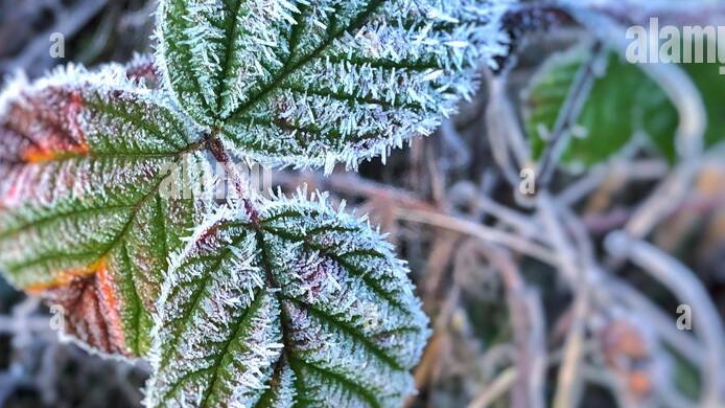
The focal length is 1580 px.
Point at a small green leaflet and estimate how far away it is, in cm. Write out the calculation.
Location: (324, 0)
Edge pixels: (162, 0), (505, 3)
Size in pixels = √((505 - 162)² + (3 - 0)²) = 343 px
Real size ≈ 4.8 cm
Distance from the camera = focal length × real size / size in pixels = 1580 × 4.8 / 343 = 22.1 cm
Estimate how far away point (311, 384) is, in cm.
23.0
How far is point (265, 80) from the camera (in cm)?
22.3
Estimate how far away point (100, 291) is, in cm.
23.8
